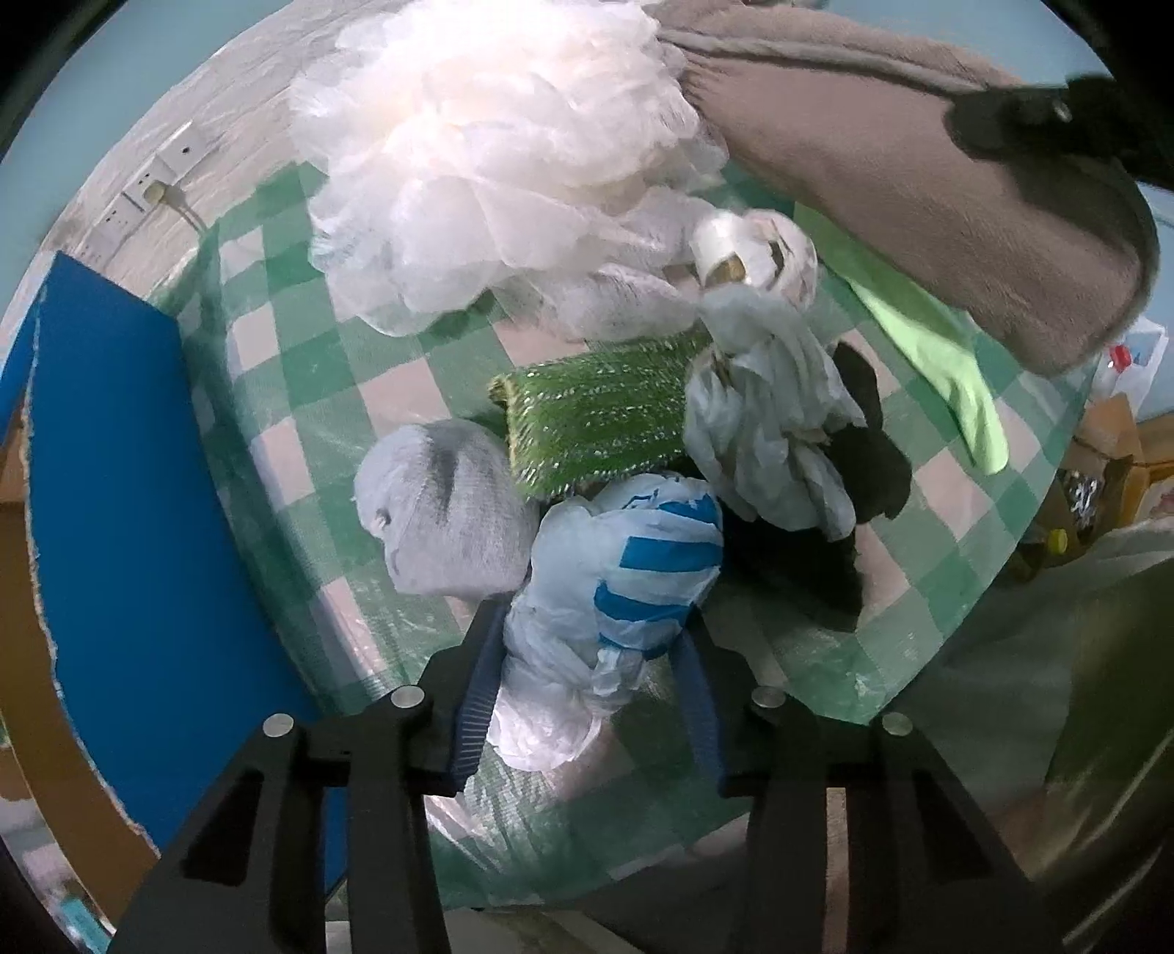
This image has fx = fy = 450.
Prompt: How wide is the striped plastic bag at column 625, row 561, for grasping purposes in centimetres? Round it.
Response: 4 cm

